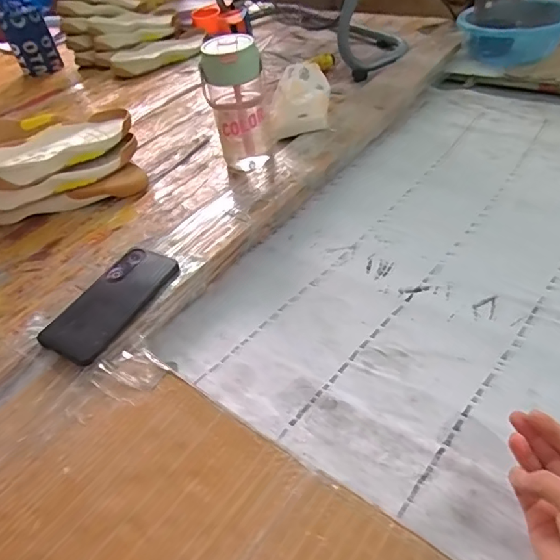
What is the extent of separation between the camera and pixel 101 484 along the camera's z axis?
413mm

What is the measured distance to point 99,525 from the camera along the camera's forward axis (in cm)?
38.6

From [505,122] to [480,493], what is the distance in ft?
2.25

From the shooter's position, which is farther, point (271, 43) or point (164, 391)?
point (271, 43)

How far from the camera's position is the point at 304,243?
0.68 metres

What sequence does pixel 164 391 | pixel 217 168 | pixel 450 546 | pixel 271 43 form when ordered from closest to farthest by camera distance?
pixel 450 546 < pixel 164 391 < pixel 217 168 < pixel 271 43

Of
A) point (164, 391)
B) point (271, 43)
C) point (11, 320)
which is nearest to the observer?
point (164, 391)

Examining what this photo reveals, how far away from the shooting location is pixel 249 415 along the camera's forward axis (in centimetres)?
47.6

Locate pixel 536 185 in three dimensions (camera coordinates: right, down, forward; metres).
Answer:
(0.387, -0.143, 0.706)

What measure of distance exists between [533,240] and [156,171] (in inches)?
22.96

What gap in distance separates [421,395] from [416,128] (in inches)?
22.69

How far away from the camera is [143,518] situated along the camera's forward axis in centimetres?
38.5

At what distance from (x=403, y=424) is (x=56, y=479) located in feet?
1.07

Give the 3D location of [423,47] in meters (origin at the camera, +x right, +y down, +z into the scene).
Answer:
(0.300, -0.487, 0.979)

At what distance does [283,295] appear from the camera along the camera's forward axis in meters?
0.60

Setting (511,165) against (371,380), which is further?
(511,165)

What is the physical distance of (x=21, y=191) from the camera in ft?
2.23

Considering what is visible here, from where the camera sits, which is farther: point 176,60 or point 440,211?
point 176,60

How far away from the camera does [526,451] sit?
14.00 inches

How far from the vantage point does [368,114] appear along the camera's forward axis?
0.83 meters

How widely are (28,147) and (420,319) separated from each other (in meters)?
0.64

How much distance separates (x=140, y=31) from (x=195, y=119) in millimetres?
485

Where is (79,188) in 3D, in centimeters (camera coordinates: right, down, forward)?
(-31.2, -14.2, 72.7)
